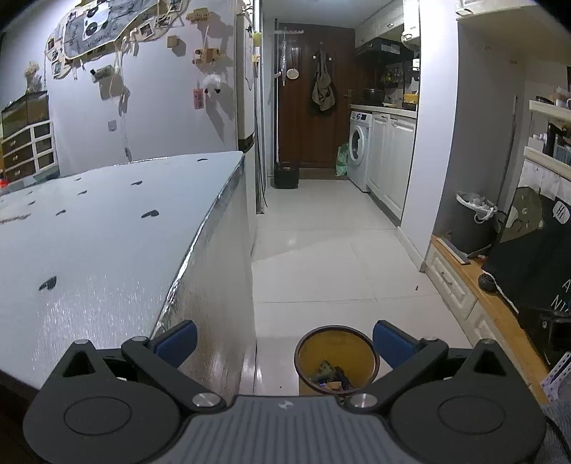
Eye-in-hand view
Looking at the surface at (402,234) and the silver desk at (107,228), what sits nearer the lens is the silver desk at (107,228).
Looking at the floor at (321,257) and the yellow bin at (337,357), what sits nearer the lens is the yellow bin.
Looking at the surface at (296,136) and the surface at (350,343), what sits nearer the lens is the surface at (350,343).
